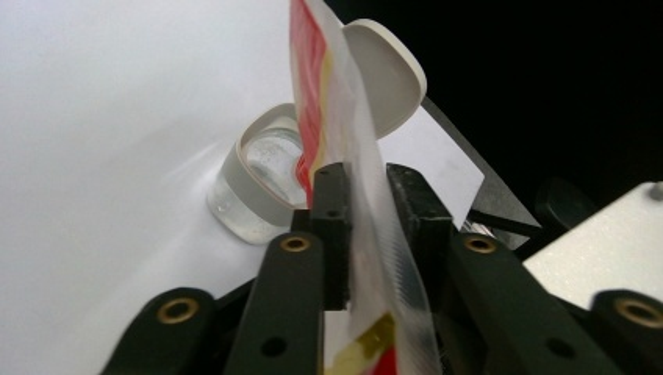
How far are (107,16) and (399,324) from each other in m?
0.38

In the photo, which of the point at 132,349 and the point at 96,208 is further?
the point at 96,208

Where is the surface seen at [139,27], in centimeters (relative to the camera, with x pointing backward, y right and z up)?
(-32.3, -18.4, 15.4)

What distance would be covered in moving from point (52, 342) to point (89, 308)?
0.03 metres

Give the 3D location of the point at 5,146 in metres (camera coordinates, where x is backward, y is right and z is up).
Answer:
(-0.239, -0.232, 0.030)

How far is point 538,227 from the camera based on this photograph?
1.31 metres

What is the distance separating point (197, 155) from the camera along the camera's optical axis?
0.30m

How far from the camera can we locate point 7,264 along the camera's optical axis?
0.22 m

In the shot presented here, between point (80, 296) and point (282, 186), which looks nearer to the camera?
point (80, 296)

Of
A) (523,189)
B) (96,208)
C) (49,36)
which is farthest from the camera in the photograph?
(523,189)

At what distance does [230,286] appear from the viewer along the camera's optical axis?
0.28m

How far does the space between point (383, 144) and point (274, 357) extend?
38.8 centimetres

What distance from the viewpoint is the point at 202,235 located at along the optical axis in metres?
0.28

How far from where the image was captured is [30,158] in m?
0.24

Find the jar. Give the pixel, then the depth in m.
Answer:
(252,188), 0.219 m

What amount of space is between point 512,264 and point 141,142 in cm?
29.8

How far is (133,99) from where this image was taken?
29.6 cm

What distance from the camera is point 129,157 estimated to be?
0.908ft
